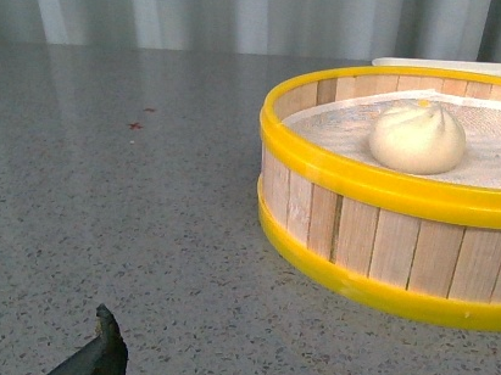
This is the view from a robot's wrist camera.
Estimate the straight-line distance from the gripper tips to the cream-white bun. Answer in a sentence. -> The gap from the gripper tips to the cream-white bun is around 20.6 centimetres.
